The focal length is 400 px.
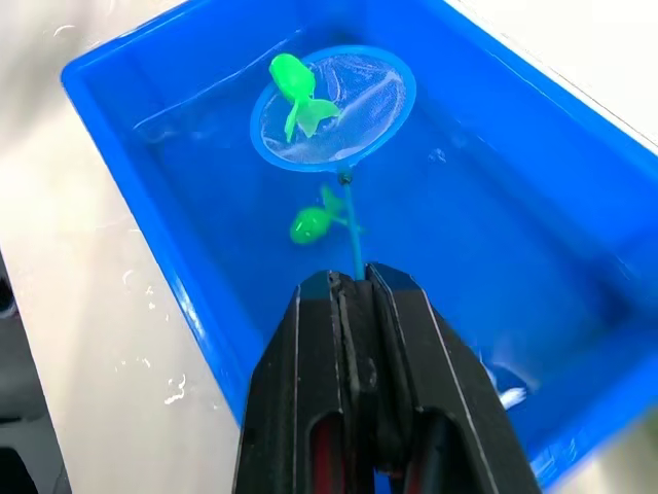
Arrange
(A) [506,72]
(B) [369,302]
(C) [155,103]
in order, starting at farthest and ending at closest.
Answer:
(C) [155,103] → (A) [506,72] → (B) [369,302]

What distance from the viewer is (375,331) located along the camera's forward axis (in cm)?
7.0

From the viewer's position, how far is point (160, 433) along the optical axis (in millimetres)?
194

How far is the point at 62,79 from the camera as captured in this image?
8.42 inches

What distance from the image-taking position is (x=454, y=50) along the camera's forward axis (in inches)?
7.85

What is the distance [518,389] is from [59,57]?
16.26 inches

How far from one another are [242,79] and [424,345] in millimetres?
244

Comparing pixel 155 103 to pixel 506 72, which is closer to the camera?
pixel 506 72

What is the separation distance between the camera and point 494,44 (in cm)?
18.1

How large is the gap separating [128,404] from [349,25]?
0.841 ft

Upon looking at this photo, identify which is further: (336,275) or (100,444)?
(100,444)

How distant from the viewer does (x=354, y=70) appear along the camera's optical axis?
0.185m

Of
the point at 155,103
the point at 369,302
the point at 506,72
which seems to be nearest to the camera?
the point at 369,302

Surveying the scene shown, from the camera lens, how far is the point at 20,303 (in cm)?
23.0

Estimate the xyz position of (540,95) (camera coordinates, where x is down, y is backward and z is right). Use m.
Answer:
(-0.063, -0.169, 0.090)

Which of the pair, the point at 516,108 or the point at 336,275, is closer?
the point at 336,275

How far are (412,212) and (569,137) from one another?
0.246ft

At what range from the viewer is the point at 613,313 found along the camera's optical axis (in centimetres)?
16.9

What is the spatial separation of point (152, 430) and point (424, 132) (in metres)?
0.209

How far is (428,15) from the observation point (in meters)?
0.203

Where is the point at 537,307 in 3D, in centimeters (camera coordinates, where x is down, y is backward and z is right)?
(2.8, -17.5, 9.1)

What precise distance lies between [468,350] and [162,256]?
12.7 centimetres

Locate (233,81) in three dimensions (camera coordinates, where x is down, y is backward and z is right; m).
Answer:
(-0.106, -0.262, -0.062)
